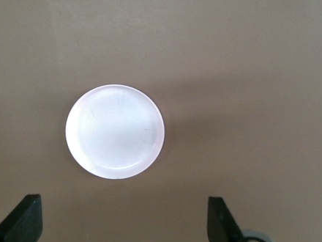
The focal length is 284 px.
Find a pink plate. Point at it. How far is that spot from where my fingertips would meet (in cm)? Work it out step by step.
Where the fingertips would meet: at (127, 203), depth ≈ 16.4 cm
Pink plate: at (115, 130), depth ≈ 55.0 cm
Forward = object depth - fingertip depth = 55.0 - 16.4 = 38.6 cm
Right of the fingertips ≈ -4.9 cm
Down from the fingertips ≈ -0.2 cm
Straight-line distance = sqrt(forward^2 + right^2 + down^2) = sqrt(38.6^2 + (-4.9)^2 + (-0.2)^2) = 38.9 cm
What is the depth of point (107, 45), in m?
0.524
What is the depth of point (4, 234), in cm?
11.3
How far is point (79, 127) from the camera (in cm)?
54.5
